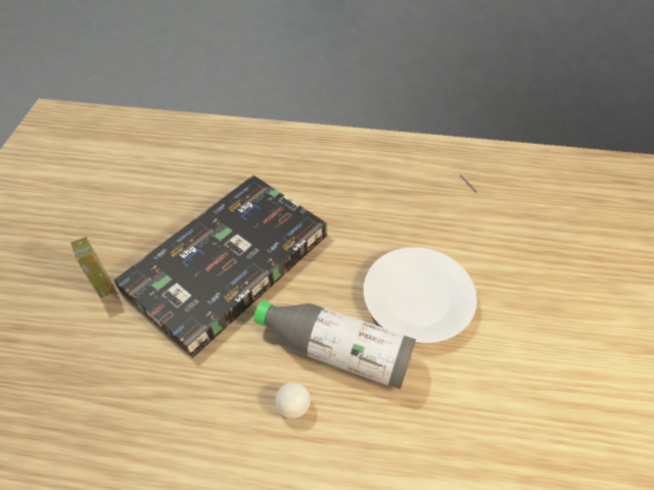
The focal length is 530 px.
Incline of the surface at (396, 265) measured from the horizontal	31°
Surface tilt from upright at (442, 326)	61°
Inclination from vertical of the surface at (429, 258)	59°
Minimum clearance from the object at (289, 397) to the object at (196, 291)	11.8 cm
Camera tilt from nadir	38°
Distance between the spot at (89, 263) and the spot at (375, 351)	37.0 cm
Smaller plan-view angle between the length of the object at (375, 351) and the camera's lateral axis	21°
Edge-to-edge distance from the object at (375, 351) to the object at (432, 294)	0.6 cm
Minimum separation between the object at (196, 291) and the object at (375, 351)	2.6 cm
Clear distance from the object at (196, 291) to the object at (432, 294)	9.1 cm
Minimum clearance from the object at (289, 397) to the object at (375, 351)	3.6 cm
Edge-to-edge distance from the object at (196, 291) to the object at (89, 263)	0.7 cm
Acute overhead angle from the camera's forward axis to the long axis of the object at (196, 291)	40°
